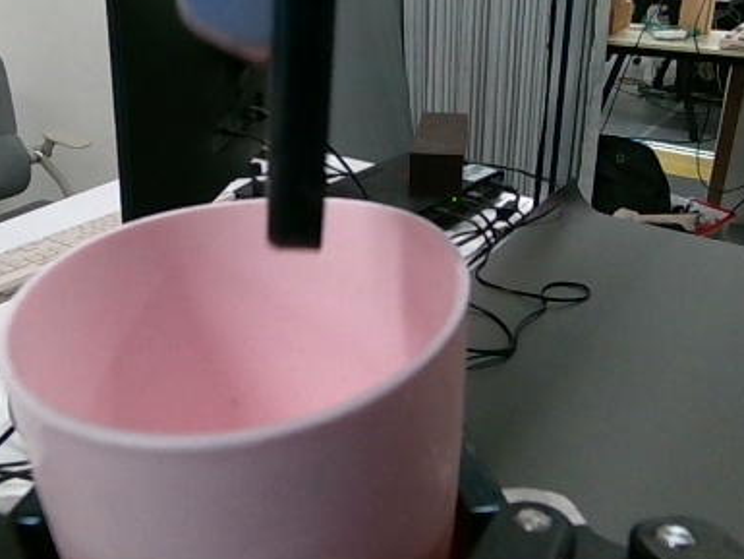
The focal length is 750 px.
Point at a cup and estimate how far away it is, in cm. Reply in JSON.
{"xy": [246, 447], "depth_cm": 8.2}
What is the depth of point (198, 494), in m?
0.084
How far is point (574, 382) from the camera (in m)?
0.788
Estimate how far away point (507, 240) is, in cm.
111.1
